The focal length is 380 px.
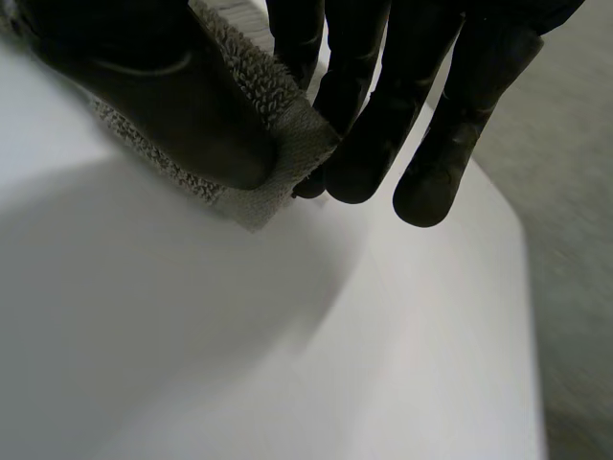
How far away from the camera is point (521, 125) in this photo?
53.4 cm

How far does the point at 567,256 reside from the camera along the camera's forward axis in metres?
0.565

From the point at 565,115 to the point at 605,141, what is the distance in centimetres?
6.0

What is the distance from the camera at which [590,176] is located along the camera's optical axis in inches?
20.33

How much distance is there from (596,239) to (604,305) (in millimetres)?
108

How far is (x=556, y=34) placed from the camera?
0.481m

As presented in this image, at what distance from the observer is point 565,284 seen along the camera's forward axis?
0.579 metres

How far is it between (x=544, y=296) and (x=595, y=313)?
0.070 meters

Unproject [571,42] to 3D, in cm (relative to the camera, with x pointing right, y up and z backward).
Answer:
(34.2, 23.5, -47.7)

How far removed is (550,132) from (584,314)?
0.954ft

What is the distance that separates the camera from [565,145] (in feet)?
1.698

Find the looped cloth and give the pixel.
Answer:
[287, 120]

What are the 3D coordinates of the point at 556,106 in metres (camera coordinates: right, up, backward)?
(0.345, 0.163, -0.507)

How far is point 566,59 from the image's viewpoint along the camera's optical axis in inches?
19.09

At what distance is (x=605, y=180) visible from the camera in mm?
510
